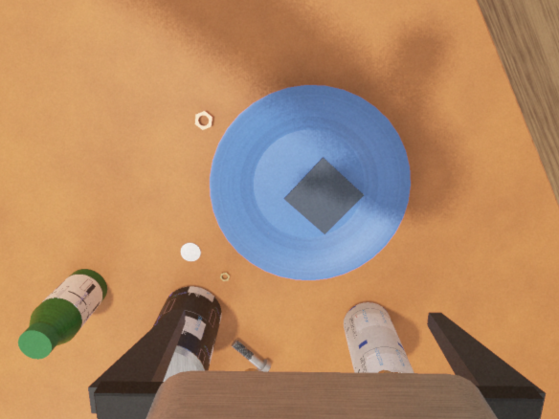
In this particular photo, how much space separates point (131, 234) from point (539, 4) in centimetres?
124.2

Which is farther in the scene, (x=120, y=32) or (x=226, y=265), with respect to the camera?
(x=226, y=265)

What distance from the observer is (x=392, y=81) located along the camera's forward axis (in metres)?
0.443

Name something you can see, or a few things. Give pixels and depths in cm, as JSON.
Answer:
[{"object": "bottle", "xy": [62, 313], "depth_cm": 42.2}, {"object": "coin", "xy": [190, 252], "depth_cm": 49.3}, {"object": "tile", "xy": [324, 196], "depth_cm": 46.8}, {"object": "can", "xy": [374, 341], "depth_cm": 43.4}, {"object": "plate", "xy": [284, 157], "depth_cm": 46.1}, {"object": "nut", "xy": [198, 120], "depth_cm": 44.8}]

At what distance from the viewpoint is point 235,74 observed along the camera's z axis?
17.38 inches

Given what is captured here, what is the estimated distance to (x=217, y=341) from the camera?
0.527 m

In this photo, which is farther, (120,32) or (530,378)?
(530,378)

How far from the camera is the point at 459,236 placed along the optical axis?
488 mm

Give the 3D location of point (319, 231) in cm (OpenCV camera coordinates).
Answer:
(4.2, 2.4, 48.3)

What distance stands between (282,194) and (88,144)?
0.672 ft

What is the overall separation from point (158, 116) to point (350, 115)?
19.0 cm

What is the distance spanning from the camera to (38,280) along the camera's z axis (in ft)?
1.661

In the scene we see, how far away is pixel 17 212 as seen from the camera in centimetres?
48.3

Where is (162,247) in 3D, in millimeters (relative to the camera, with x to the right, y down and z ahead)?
(-128, 42, 494)

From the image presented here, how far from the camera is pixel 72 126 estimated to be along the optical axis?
0.457m

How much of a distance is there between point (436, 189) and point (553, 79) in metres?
1.040

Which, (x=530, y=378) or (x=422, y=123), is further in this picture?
(x=530, y=378)

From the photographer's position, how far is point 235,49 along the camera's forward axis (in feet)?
1.427
